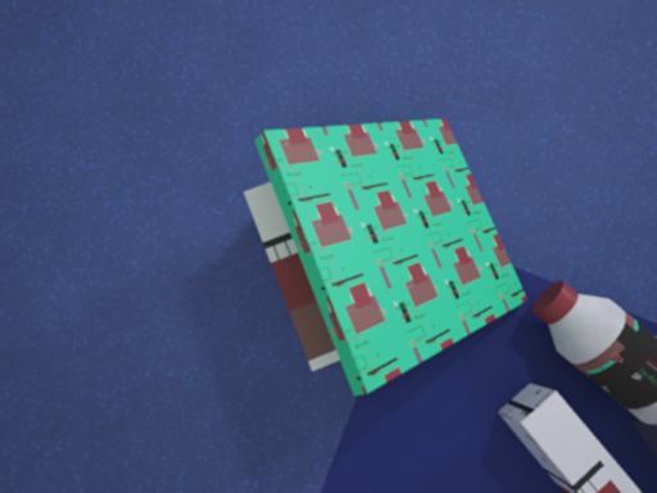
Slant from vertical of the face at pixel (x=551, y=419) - 90°
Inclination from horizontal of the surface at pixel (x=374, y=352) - 35°
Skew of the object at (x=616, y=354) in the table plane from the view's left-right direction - 40°
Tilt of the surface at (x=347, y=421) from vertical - 86°
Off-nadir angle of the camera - 9°
